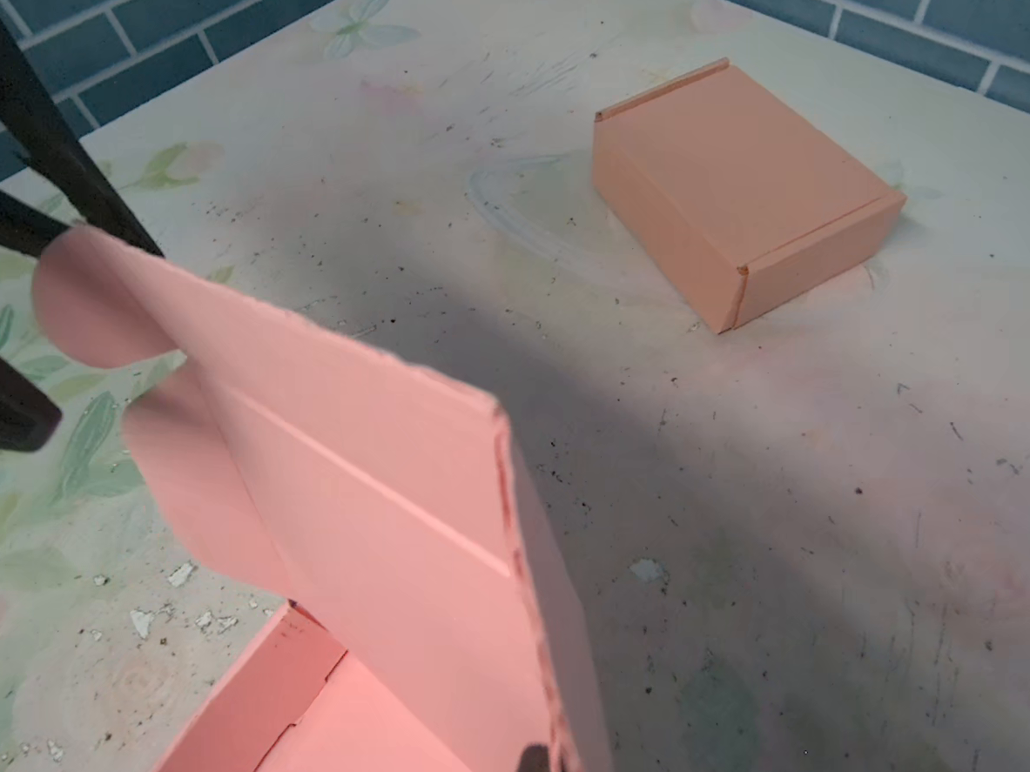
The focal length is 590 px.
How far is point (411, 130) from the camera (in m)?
0.46
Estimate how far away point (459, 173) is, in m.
0.42
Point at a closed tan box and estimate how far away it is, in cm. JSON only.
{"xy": [742, 192], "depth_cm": 32.4}
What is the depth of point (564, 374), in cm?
32.6
